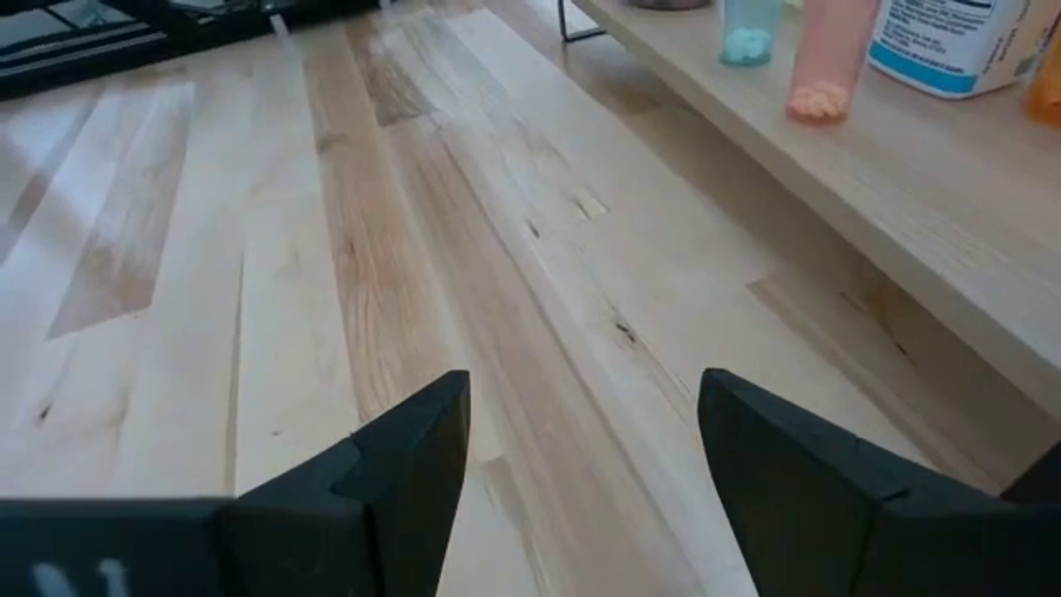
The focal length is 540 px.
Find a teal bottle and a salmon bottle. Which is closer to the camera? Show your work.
Teal bottle: pixel (750, 30), depth ≈ 23.5 cm
Salmon bottle: pixel (824, 67), depth ≈ 19.3 cm
Depths: 19.3 < 23.5
Closer to the camera: salmon bottle
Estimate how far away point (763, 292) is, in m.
0.208
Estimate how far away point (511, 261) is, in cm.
24.2
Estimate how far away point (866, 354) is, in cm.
18.2
